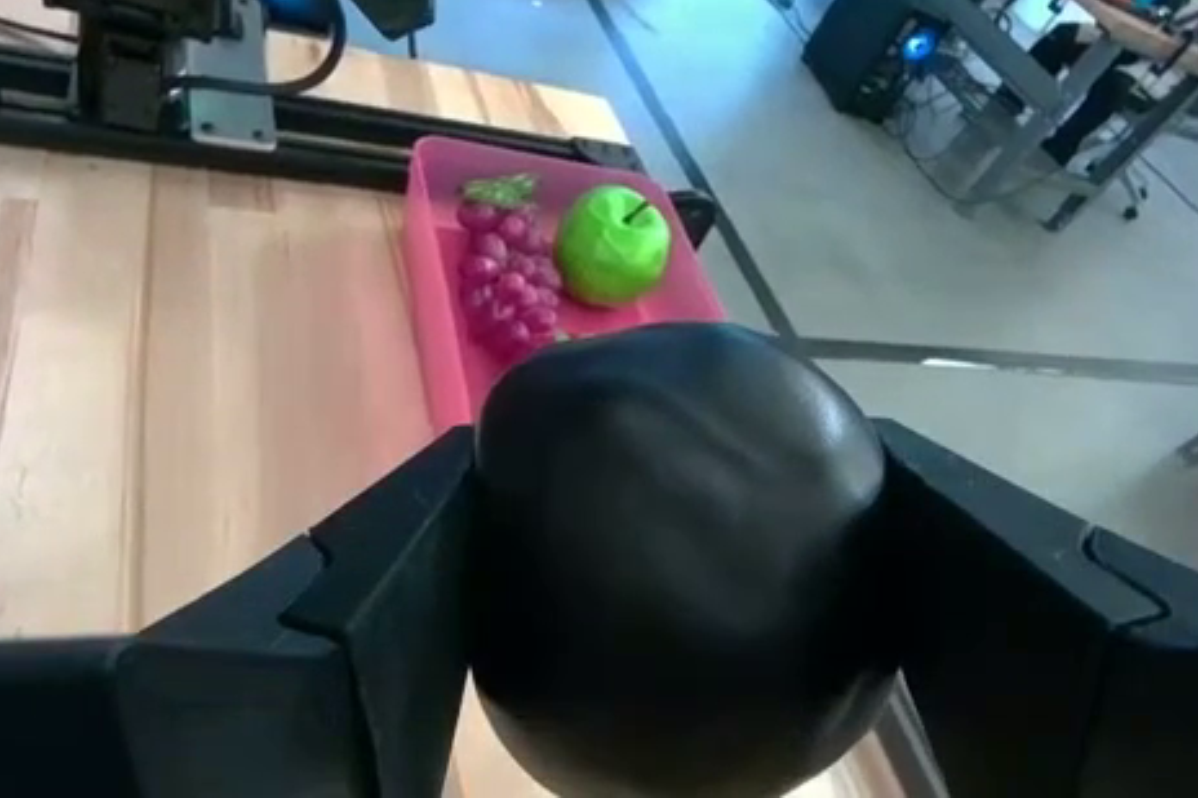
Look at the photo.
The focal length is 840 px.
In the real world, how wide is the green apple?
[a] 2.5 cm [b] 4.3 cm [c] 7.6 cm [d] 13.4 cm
[c]
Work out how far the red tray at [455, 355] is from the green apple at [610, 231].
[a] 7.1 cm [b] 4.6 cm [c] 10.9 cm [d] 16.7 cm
[d]
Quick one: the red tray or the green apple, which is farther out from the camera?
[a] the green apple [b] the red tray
[a]
